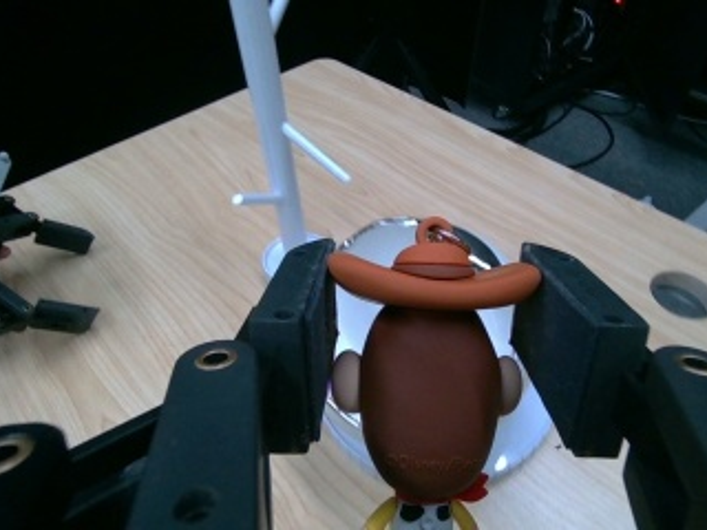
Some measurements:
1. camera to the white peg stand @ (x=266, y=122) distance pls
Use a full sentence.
The camera sees the white peg stand @ (x=266, y=122) at a depth of 11.9in.
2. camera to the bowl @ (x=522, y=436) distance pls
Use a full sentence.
The camera sees the bowl @ (x=522, y=436) at a depth of 11.1in.
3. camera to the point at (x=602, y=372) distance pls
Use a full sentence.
The camera sees the point at (x=602, y=372) at a depth of 2.9in.
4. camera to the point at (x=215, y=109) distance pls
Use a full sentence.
The camera sees the point at (x=215, y=109) at a depth of 23.8in.
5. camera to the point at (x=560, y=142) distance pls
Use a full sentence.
The camera sees the point at (x=560, y=142) at a depth of 62.4in.
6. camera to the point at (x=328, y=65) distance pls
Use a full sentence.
The camera sees the point at (x=328, y=65) at a depth of 26.3in.
